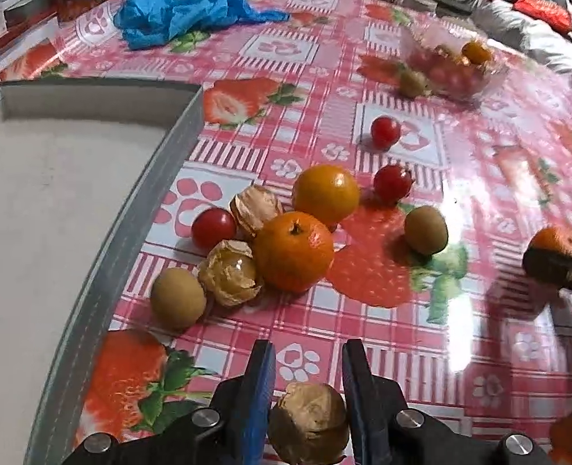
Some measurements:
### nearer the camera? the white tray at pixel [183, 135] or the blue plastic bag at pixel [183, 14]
The white tray

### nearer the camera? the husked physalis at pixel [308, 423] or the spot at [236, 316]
The husked physalis at pixel [308, 423]

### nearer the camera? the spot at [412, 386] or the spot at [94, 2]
The spot at [412, 386]

